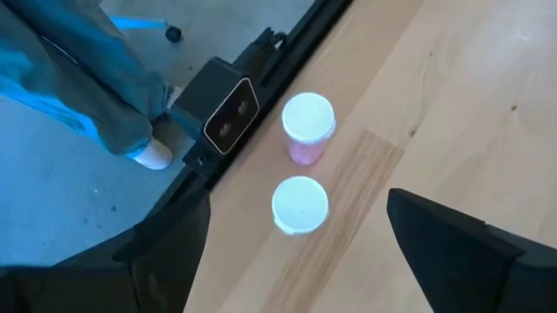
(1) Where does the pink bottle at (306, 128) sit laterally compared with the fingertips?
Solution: Right: 4mm.
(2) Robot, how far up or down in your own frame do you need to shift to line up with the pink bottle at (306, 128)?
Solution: Up: 17mm.
